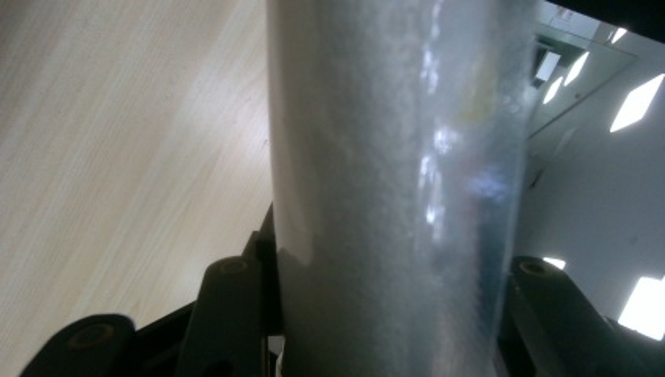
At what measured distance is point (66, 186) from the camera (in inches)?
7.02

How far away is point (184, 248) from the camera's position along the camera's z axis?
1.029ft

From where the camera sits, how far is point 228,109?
278mm

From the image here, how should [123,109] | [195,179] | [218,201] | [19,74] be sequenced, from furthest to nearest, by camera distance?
[218,201] → [195,179] → [123,109] → [19,74]

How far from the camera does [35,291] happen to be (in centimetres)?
19.1

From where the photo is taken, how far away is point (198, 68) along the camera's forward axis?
226 millimetres

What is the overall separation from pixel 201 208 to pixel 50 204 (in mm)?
137

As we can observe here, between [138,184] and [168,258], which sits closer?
[138,184]

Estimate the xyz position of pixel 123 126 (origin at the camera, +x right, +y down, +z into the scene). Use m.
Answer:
(-0.119, -0.035, 0.193)

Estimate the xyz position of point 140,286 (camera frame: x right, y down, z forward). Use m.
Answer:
(-0.158, 0.081, 0.279)

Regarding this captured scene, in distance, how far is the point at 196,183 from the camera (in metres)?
0.28

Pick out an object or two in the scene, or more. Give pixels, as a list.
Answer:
- pale column (392, 189)

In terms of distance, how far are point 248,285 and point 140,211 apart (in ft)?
0.68

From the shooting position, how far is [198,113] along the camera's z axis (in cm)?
24.7

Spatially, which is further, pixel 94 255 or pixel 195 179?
pixel 195 179

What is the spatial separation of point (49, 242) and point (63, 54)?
10.2cm

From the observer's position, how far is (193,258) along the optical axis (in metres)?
0.34

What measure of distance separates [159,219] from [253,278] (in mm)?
224
